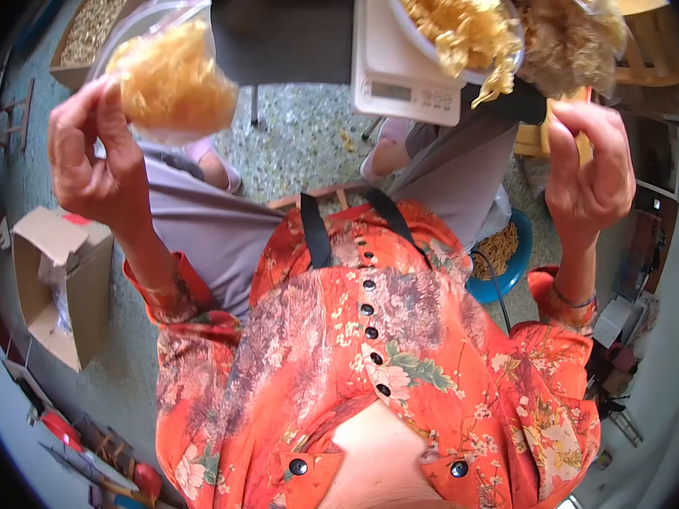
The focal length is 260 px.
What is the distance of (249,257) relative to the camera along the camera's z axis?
0.340 meters

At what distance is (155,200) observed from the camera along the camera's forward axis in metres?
0.269

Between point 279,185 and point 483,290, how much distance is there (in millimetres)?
1132

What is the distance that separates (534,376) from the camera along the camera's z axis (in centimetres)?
16.4

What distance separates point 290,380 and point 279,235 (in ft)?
0.687

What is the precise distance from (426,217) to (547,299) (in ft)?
0.756

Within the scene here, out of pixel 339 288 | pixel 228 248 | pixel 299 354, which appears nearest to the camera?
pixel 299 354

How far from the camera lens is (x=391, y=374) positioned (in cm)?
18.8

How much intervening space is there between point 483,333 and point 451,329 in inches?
1.89

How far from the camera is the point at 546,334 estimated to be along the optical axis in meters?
0.230

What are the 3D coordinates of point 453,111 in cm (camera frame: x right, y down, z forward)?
(13.5, -17.4, 25.9)

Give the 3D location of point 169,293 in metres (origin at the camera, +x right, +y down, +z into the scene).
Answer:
(-0.179, 0.041, 0.229)

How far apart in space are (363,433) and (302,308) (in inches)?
5.87

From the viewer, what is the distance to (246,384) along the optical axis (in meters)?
0.205

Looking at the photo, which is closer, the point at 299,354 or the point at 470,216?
the point at 299,354

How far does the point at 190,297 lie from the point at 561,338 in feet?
1.501

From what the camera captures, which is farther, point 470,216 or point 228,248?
point 470,216

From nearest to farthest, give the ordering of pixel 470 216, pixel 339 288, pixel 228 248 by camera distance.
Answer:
pixel 339 288 → pixel 228 248 → pixel 470 216

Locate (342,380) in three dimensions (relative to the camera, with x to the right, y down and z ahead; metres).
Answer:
(0.001, 0.100, 0.190)

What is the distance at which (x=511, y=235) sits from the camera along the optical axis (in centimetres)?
99.4

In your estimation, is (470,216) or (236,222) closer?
(236,222)

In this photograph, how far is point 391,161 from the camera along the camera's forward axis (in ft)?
2.225

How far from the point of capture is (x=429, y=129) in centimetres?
48.4
